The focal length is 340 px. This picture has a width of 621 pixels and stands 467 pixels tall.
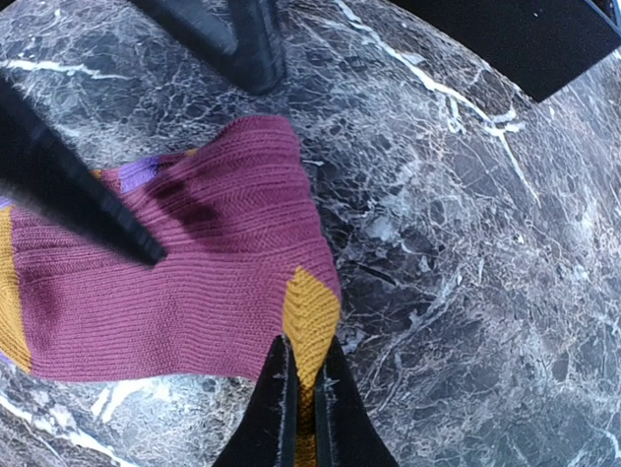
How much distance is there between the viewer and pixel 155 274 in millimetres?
121

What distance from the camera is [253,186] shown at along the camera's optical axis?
116 millimetres

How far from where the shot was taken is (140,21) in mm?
167

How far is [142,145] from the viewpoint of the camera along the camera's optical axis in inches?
5.97

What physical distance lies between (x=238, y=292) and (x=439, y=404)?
0.336 ft

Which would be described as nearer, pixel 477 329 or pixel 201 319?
pixel 201 319

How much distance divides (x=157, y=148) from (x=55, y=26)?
14.3cm

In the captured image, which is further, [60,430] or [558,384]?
[558,384]

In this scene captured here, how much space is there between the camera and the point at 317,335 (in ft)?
0.28

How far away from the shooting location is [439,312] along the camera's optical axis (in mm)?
145

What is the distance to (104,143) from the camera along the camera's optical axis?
149mm

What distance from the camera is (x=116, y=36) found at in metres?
0.16

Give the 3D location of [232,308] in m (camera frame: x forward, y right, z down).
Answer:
(0.116, -0.027, 0.027)

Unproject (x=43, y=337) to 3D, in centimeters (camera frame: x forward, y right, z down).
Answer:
(11.9, -12.5, 4.9)

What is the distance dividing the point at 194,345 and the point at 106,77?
0.528 feet

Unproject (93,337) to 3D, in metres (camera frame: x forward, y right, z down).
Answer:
(0.122, -0.096, 0.046)

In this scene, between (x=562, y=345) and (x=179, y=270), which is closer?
(x=179, y=270)

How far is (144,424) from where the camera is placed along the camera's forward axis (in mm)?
115

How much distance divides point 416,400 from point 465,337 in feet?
0.12

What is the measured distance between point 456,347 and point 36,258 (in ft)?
0.67

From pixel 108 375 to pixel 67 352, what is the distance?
0.083 feet
